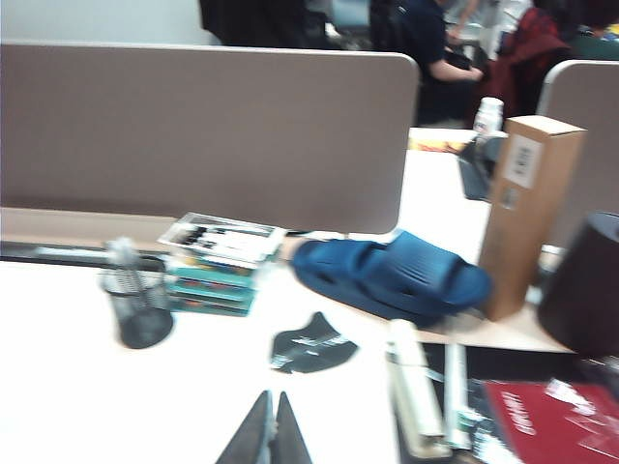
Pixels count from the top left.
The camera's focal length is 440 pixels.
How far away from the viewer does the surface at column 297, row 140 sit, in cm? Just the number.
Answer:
74.1
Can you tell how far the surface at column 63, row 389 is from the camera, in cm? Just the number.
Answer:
54.8
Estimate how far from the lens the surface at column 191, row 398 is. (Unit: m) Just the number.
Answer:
0.536
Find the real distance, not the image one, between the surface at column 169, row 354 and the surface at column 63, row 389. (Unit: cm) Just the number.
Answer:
12.9
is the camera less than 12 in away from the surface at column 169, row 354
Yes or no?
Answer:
No.
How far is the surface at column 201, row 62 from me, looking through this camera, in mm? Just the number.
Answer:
688
